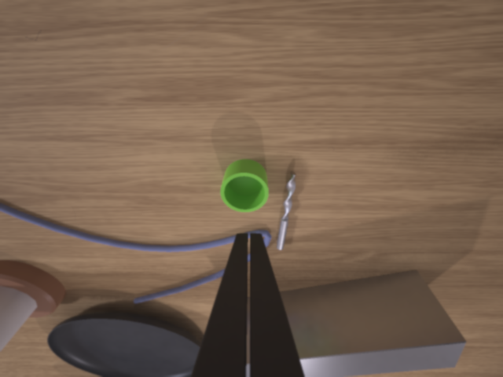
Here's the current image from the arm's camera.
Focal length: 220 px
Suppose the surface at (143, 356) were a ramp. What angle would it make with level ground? 0°.
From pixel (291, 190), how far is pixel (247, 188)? 3.6 centimetres.
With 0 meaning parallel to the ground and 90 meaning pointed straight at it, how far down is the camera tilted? 56°.
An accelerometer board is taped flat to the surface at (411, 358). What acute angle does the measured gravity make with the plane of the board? 90°.
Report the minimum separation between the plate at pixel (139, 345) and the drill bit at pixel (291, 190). 18.8 centimetres.
